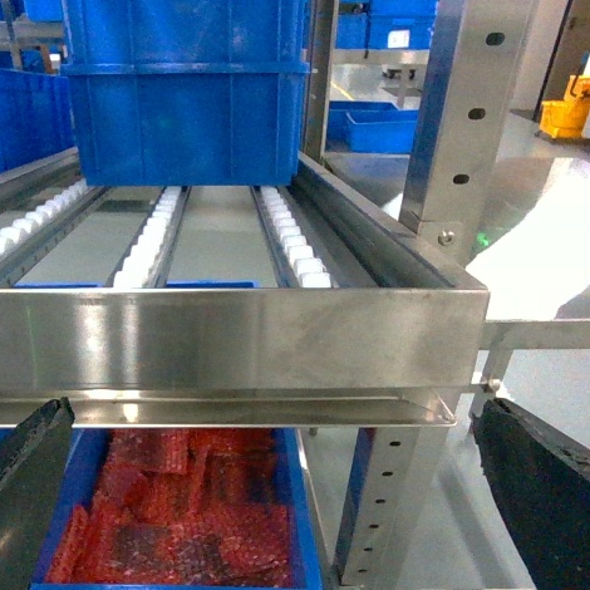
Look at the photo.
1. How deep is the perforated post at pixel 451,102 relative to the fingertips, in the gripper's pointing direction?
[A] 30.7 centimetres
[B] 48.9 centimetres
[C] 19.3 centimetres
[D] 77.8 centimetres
[A] 30.7 centimetres
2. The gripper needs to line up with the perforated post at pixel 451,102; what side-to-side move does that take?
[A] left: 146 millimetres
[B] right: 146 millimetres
[B] right: 146 millimetres
